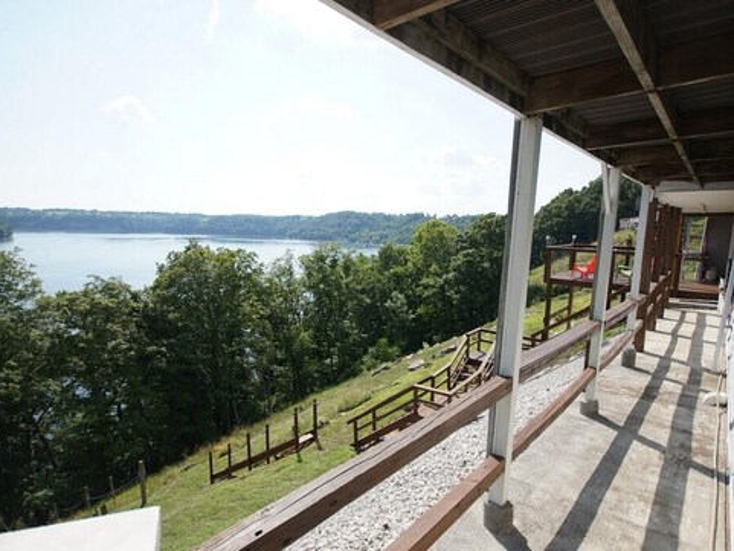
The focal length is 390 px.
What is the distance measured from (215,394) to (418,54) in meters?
26.2

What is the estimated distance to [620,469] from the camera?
3862 mm

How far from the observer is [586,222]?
1793 inches

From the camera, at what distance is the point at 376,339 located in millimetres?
34257

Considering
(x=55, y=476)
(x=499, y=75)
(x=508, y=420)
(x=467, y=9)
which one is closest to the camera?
(x=467, y=9)

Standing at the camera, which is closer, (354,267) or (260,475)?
(260,475)

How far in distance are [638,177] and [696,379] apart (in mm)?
3340

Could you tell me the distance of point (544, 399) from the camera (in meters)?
6.20

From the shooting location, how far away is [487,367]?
9.57 meters

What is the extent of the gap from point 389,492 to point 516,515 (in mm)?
1749

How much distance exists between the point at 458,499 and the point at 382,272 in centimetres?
3733

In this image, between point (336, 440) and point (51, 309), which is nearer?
point (336, 440)

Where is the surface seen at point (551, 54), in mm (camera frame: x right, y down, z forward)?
(1105, -1314, 2254)

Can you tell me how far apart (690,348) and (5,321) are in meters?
24.0

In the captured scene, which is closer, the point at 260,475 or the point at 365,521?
the point at 365,521

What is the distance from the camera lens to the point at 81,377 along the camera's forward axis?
65.3 ft

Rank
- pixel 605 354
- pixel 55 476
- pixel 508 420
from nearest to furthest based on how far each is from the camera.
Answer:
pixel 508 420, pixel 605 354, pixel 55 476

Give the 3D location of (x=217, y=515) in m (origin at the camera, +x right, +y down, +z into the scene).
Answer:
(-3.15, 5.13, 8.72)

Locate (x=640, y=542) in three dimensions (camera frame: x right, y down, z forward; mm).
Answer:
(2176, 2122, 2950)

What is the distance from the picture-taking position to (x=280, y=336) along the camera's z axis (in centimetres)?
2980

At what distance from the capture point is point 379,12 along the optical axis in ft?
5.32

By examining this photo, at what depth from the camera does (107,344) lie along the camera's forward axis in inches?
811

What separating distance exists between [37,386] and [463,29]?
23.0m
